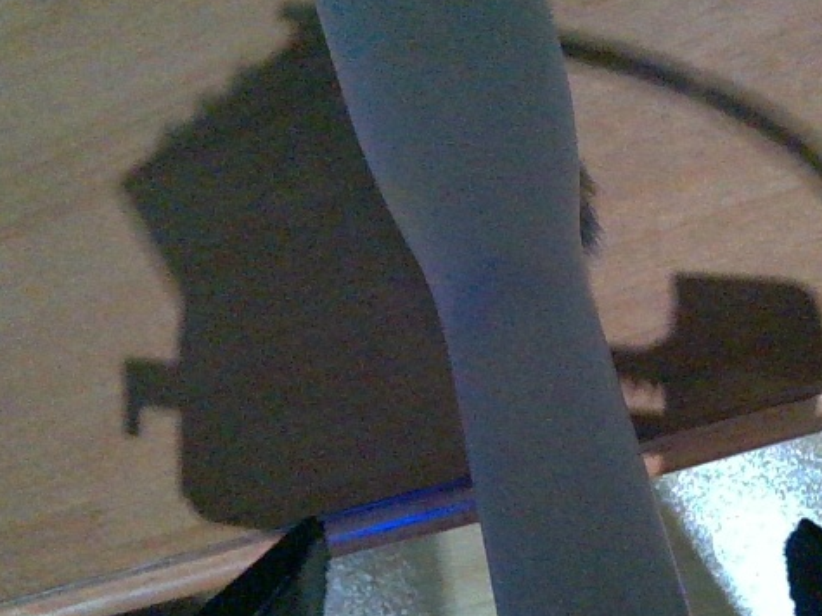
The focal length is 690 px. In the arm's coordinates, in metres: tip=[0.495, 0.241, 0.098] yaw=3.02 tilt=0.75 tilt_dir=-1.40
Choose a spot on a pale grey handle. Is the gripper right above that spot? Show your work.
Pale grey handle: at (497, 281)
Going straight down, the gripper lands at: (551, 544)
Gap right in the image ≈ -0.006 m
Gap up in the image ≈ 0.038 m
Image right, in the arm's axes = (cos(yaw), sin(yaw)) = (cos(3.02), sin(3.02)) = (-0.993, 0.121)
Image up, in the arm's axes = (-sin(yaw), cos(yaw)) = (-0.121, -0.993)
Move = gap right × image right + gap up × image up = -0.006 × (-0.993, 0.121) + 0.038 × (-0.121, -0.993) = (0.001, -0.038) m
New position = tip + move = (0.495, 0.241) + (0.001, -0.038) = (0.496, 0.203) m
Length of the move = √(0.001² + (-0.038)²) = 0.038 m
Lined up (within 0.02 m)? 0.038 ≥ 0.02, so no
